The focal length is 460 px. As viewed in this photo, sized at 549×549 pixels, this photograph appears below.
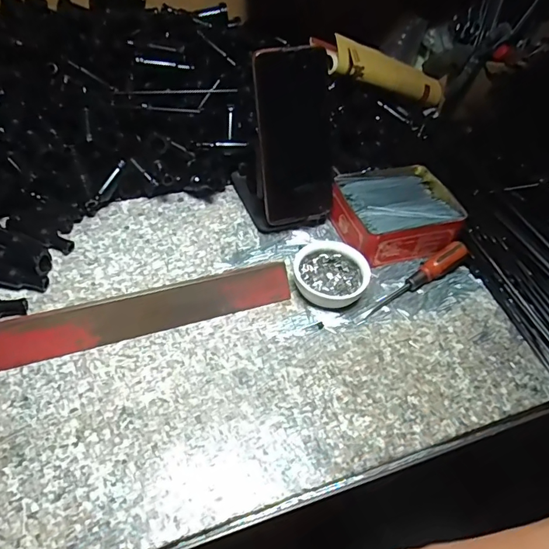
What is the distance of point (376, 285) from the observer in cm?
47.0

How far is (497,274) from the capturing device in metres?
0.471

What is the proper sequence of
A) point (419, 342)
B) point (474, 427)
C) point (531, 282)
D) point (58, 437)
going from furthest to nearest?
point (531, 282), point (419, 342), point (474, 427), point (58, 437)

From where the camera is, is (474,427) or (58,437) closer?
(58,437)

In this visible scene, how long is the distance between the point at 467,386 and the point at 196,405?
231 mm

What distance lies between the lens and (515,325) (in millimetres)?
448

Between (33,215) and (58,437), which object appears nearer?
(58,437)

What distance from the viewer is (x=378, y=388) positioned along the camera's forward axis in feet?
1.277

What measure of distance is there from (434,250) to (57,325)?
37.7 cm

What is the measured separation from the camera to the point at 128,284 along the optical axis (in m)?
0.439

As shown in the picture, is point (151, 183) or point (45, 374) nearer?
point (45, 374)

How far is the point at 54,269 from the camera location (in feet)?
1.451

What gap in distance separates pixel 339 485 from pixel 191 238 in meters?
0.281

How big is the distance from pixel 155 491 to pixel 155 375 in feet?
0.299

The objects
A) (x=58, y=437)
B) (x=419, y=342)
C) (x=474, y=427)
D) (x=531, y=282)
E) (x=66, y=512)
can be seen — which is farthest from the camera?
(x=531, y=282)

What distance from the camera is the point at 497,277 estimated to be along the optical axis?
1.543 feet

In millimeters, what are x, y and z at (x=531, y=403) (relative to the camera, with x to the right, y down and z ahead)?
(220, 111, 394)

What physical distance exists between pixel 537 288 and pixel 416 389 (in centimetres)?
18.4

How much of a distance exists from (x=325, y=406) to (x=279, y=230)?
0.211 meters

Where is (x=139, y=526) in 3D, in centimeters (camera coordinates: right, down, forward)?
(-8.8, 16.5, 30.2)

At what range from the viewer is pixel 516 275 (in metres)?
0.477

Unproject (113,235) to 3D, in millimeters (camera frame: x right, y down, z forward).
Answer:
(-169, -41, 483)

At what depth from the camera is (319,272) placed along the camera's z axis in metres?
0.461
